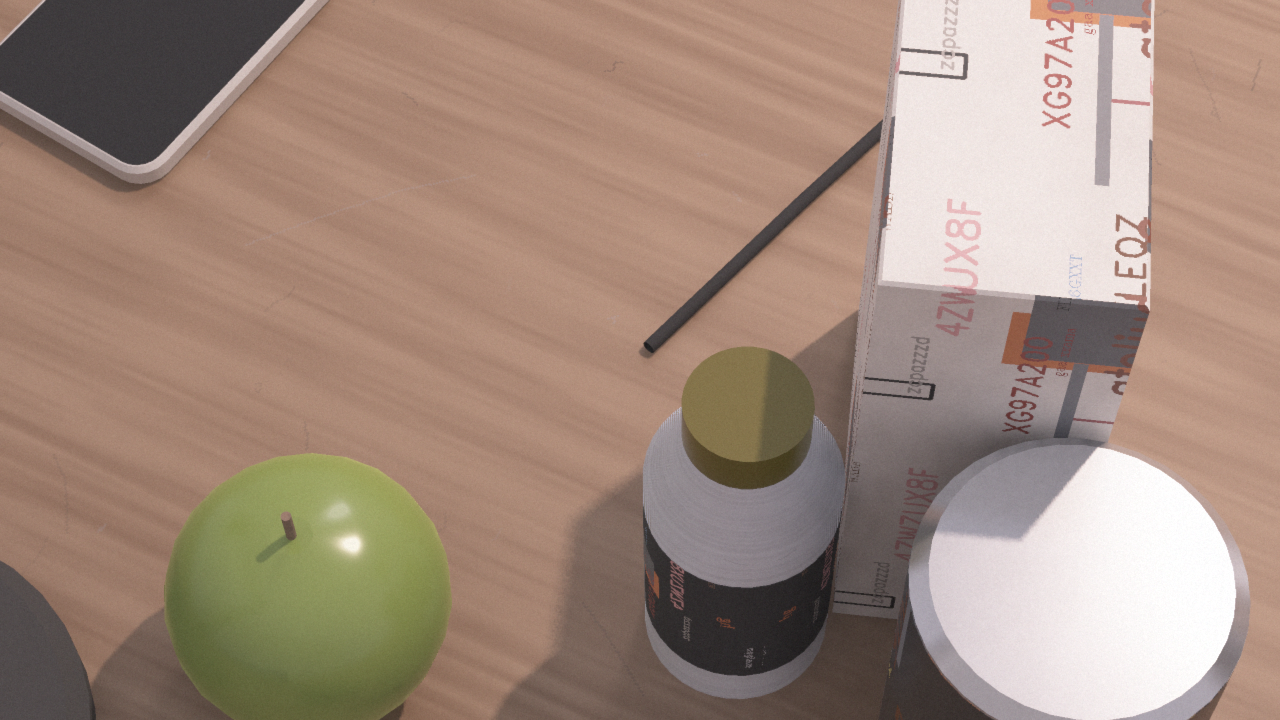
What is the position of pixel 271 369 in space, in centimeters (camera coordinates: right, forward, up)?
(-10.3, 68.2, -0.3)

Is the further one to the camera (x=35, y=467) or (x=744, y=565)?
(x=35, y=467)

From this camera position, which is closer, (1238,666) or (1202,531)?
(1202,531)

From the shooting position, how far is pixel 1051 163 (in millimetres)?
519

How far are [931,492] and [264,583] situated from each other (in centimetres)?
16.0

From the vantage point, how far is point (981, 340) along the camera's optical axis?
20.40 inches

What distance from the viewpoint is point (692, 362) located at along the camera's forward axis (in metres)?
0.68

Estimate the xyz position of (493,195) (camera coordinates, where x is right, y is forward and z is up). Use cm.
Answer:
(-4.3, 71.2, 4.8)

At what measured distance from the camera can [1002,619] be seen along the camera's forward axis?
0.52 meters

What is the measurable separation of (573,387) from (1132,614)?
0.676 ft

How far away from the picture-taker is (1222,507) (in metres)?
0.66

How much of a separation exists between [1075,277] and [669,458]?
11.0cm

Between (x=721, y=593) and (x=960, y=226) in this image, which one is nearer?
(x=960, y=226)

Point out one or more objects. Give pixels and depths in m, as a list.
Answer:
- box (994, 256): 0.507 m

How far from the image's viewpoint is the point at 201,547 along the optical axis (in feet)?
1.93

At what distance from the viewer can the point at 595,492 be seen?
0.66 metres

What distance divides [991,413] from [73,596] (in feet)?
0.84

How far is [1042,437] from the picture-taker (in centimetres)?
55.0
